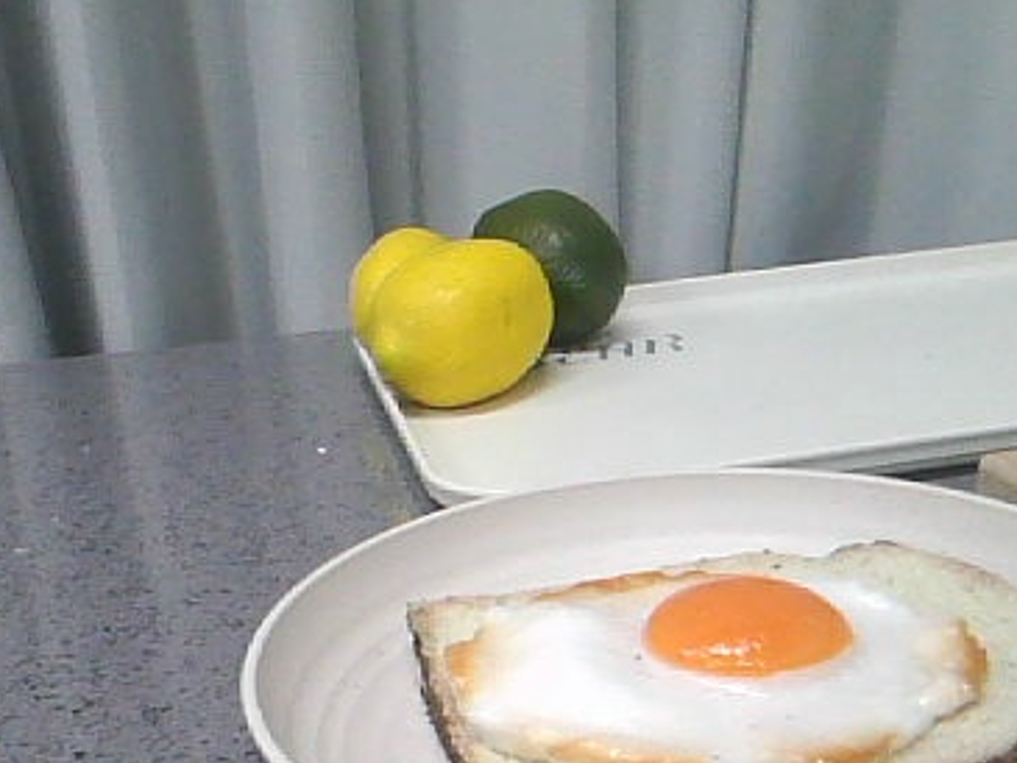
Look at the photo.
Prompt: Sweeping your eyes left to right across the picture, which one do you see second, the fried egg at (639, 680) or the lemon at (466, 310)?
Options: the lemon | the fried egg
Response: the fried egg

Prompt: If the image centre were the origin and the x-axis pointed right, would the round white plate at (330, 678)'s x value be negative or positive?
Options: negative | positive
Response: negative

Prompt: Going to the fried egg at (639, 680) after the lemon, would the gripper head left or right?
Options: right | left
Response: right

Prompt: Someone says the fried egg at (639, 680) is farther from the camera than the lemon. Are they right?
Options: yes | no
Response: no

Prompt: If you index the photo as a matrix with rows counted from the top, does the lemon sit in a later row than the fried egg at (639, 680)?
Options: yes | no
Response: no

